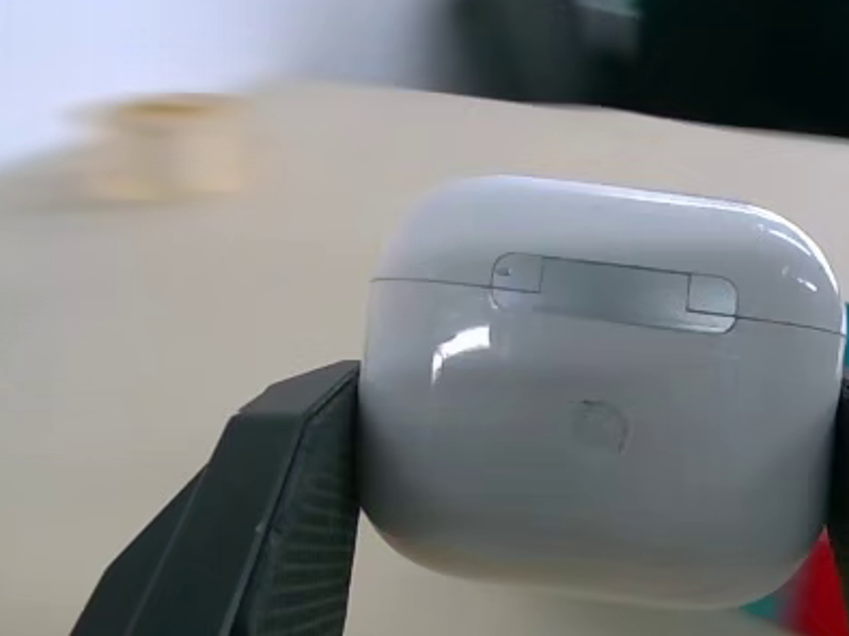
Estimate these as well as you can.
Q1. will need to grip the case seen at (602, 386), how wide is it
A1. The case seen at (602, 386): about 5.1 cm.

